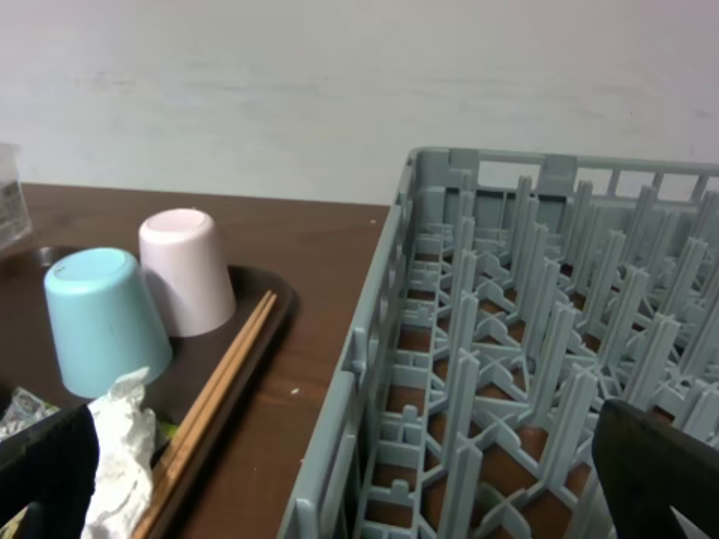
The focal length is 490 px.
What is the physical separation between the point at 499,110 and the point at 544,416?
369 millimetres

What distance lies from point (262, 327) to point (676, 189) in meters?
0.48

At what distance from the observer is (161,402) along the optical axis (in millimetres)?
321

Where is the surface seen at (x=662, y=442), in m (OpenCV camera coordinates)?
(0.049, 0.028, 0.079)

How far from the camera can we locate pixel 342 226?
56.6 centimetres

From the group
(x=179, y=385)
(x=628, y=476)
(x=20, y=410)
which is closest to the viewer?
(x=628, y=476)

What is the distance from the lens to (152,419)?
10.84 inches

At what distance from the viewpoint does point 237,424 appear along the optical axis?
1.019 ft

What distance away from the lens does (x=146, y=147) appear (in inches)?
24.74

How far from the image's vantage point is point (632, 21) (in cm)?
49.1

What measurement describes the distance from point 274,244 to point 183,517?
0.31 m

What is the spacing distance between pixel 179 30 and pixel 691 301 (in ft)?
1.92

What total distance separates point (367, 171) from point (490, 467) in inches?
16.01

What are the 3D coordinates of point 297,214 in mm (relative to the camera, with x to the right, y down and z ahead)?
(-76, -67, 594)

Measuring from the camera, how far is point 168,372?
34.5 cm

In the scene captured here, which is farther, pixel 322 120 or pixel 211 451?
pixel 322 120

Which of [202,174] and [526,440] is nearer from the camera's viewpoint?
[526,440]

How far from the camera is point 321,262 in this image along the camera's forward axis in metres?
0.49

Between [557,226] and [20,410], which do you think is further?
[557,226]

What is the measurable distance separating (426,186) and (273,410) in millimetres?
272

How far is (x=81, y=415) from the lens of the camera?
90 millimetres

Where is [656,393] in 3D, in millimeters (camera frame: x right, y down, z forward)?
(193, 80, 318)

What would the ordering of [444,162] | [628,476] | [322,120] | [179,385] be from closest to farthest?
1. [628,476]
2. [179,385]
3. [444,162]
4. [322,120]
